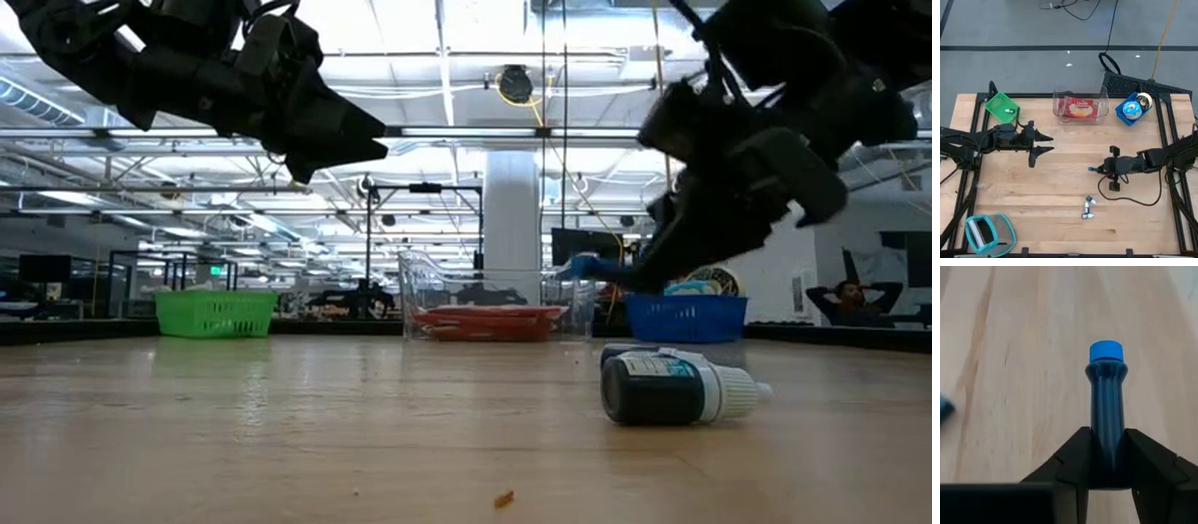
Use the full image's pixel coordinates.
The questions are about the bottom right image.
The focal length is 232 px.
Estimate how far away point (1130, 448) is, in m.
0.089
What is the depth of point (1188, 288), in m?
0.240
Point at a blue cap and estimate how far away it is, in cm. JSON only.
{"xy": [1105, 351], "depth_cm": 11.1}
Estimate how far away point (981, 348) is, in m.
0.198
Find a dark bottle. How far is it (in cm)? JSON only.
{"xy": [1105, 421], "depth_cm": 9.9}
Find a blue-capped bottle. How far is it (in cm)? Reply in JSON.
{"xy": [1105, 380], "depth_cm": 10.6}
